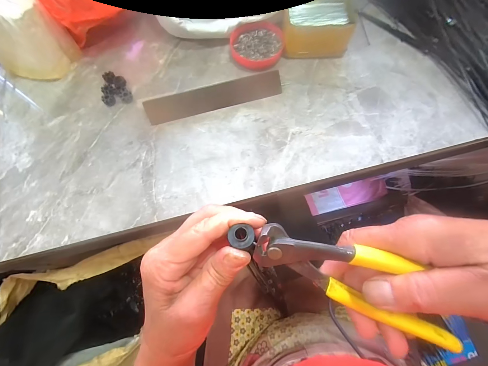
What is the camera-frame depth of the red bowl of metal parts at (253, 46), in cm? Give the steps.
Edge pixels: (229, 46), (284, 46)
Real size parallel to the image plane ~ 9.6 cm
Size in pixels = 284 - 229 = 55 px
Focal length ~ 240 px
Depth = focal length * real size / size in pixels = 240 * 9.6 / 55 = 41.9 cm
